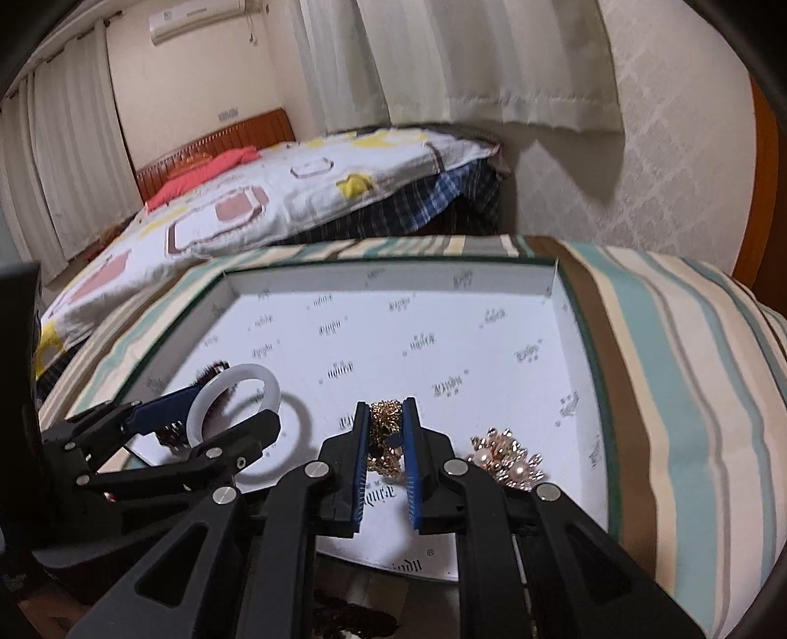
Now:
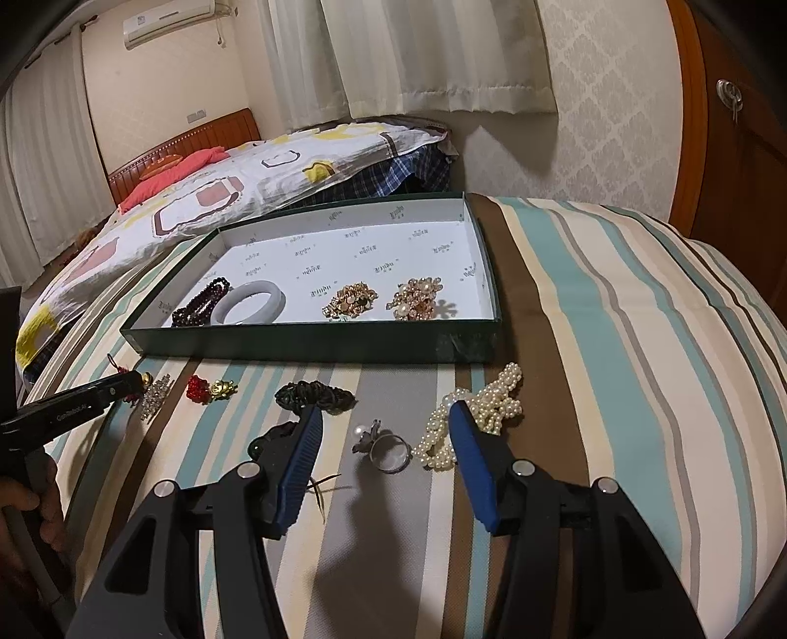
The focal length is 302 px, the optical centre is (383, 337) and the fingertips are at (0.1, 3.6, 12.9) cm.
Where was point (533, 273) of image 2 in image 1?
[642, 407]
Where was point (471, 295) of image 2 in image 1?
[569, 457]
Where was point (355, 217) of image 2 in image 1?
[404, 278]
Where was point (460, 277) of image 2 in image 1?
[555, 419]
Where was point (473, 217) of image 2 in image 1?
[574, 305]
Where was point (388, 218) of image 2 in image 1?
[450, 285]
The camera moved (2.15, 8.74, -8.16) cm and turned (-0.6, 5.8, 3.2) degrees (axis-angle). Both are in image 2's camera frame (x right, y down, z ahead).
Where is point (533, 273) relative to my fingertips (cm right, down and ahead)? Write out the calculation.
Match in image 1: (642, 407)
Lens distortion: too large to triangulate
Depth by eye ≈ 22.5 cm
Right of the camera ≈ 12.5 cm
Down from the camera ≈ -5.3 cm
Offset = (right, down, depth) − fingertips = (12.5, -5.3, 22.5) − (0.1, 3.6, 12.9) = (12.4, -8.9, 9.6) cm
Between the fingers? no
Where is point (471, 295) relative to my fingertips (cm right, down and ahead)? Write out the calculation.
Match in image 1: (569, 457)
Lens distortion: too large to triangulate
Depth by eye ≈ 21.8 cm
Right of the camera ≈ 6.6 cm
Down from the camera ≈ -3.1 cm
Offset = (right, down, depth) − fingertips = (6.6, -3.1, 21.8) − (0.1, 3.6, 12.9) = (6.5, -6.7, 8.9) cm
Between the fingers? no
